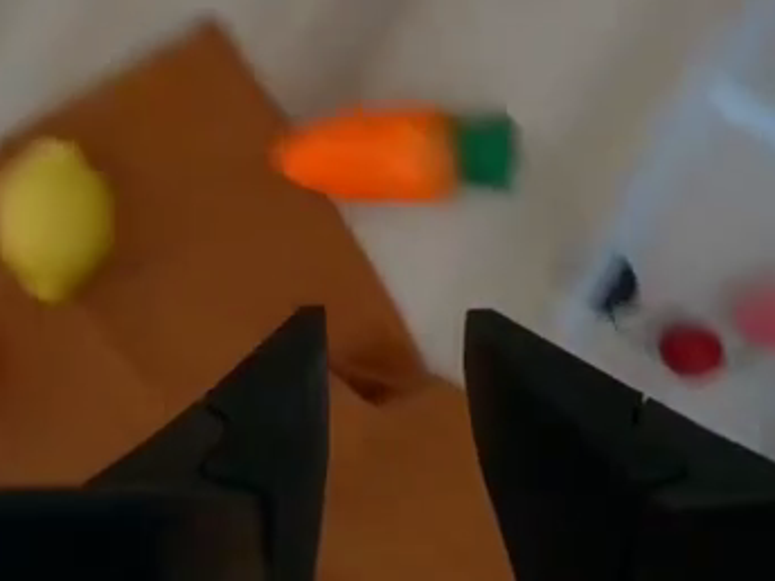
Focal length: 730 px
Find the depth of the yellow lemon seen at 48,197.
Roughly 26.6 cm.
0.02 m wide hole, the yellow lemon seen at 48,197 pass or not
No.
